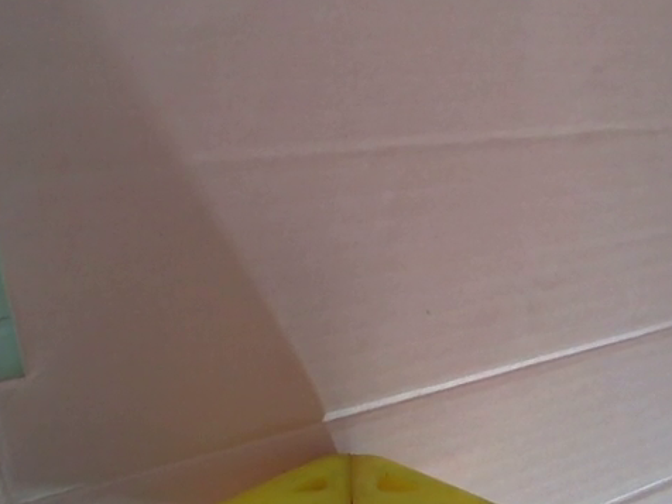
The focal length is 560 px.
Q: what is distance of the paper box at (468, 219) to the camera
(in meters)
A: roughly 0.092 m
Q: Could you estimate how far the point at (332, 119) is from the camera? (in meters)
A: roughly 0.080 m
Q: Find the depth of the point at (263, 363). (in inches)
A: roughly 3.3 in
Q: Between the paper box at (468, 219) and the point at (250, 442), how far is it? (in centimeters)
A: roughly 5.0 cm
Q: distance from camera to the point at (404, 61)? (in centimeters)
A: roughly 8.2 cm
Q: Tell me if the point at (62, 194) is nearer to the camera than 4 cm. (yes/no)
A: no
